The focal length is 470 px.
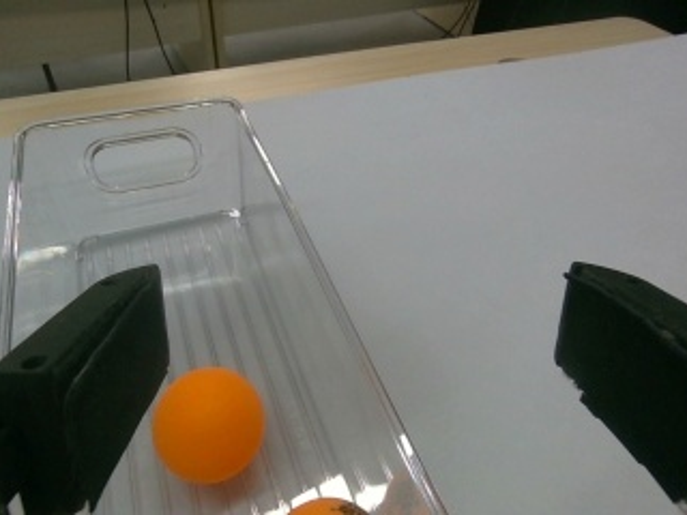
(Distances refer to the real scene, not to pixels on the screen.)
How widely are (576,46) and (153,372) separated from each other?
24.00 inches

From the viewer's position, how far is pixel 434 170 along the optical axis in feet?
1.064

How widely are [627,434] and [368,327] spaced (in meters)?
0.158

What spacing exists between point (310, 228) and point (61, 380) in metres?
0.219

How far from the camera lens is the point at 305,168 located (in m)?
0.311

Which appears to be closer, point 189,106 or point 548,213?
point 189,106

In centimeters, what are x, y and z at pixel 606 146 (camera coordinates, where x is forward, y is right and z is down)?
(36.5, 19.9, -8.4)

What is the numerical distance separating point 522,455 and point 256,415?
0.369 ft

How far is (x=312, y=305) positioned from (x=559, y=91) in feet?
1.050

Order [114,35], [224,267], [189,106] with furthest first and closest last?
[114,35], [224,267], [189,106]

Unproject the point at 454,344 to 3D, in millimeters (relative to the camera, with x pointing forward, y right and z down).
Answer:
(230, 53, 42)

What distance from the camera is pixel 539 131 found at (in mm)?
370

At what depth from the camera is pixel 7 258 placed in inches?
5.78

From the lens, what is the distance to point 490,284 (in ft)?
0.852

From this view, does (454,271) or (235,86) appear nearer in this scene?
(454,271)

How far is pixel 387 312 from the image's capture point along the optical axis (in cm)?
24.0

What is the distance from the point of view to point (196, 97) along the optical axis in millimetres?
398

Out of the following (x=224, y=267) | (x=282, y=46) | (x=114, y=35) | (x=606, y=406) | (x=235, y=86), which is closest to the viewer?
(x=606, y=406)

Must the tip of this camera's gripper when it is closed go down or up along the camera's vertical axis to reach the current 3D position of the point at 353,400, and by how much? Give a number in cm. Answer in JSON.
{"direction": "down", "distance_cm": 5.5}

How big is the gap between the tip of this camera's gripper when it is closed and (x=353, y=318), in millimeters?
123

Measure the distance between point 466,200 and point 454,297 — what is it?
83mm

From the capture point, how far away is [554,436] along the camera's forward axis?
0.671 feet

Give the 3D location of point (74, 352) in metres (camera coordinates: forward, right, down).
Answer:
(0.062, -0.037, 0.013)

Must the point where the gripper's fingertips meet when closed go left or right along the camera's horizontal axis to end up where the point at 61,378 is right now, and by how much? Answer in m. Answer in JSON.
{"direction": "left", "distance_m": 0.040}

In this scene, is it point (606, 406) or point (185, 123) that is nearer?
point (606, 406)

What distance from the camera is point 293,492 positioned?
0.580 feet

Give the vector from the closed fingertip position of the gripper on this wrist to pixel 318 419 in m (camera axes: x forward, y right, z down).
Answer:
(0.083, -0.013, 0.061)
